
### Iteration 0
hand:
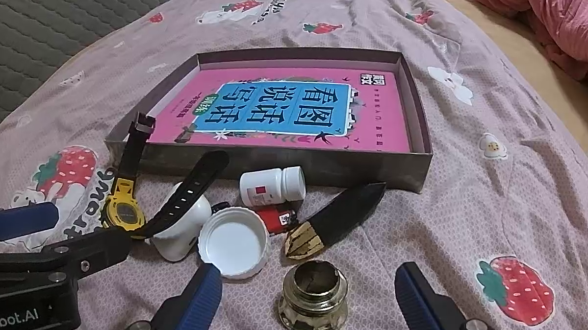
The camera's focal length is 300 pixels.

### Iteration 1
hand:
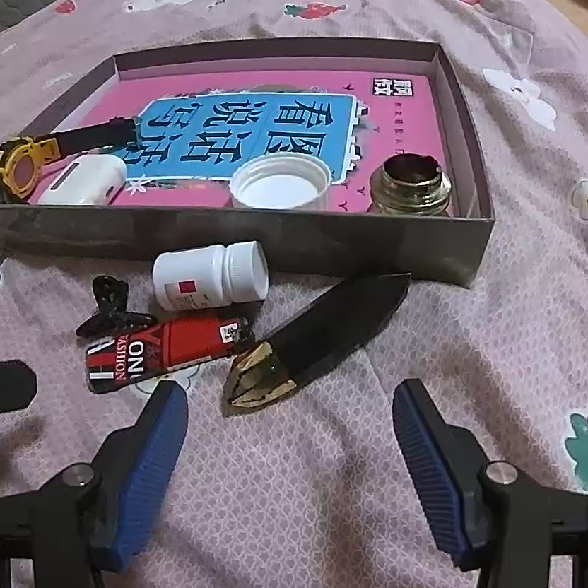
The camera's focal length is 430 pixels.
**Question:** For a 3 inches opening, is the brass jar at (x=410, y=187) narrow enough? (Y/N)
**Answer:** Y

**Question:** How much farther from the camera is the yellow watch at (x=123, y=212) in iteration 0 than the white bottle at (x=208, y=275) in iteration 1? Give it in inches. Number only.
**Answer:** 1.6

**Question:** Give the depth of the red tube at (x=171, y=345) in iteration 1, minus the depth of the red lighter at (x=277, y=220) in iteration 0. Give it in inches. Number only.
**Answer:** -1.6

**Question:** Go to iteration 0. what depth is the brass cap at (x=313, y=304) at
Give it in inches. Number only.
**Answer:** 6.1

